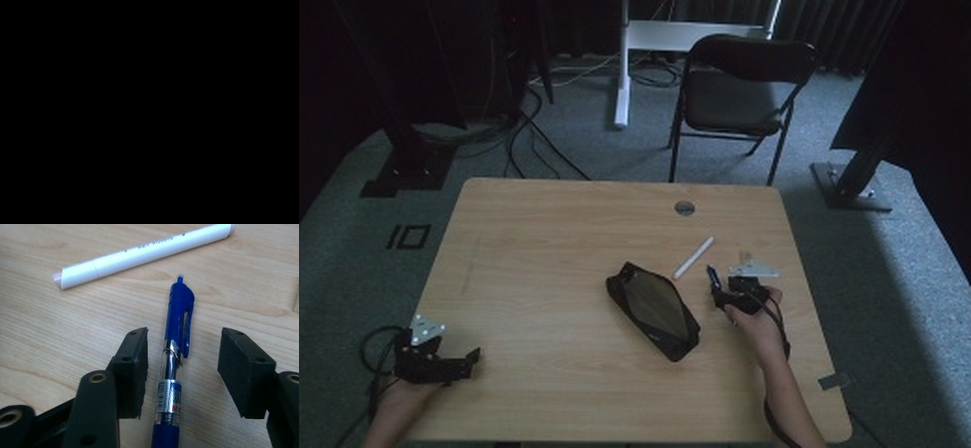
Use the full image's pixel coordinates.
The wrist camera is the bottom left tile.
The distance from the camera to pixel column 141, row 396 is 88 millimeters.
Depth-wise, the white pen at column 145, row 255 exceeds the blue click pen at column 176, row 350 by 41 millimeters.
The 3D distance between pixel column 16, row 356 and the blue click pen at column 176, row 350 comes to 91 millimeters.
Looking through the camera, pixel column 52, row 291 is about 145 millimeters away.
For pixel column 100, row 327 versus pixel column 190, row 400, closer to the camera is pixel column 190, row 400.
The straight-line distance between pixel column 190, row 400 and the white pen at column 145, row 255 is 105 millimeters.
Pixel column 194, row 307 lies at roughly 133 millimeters from the camera.
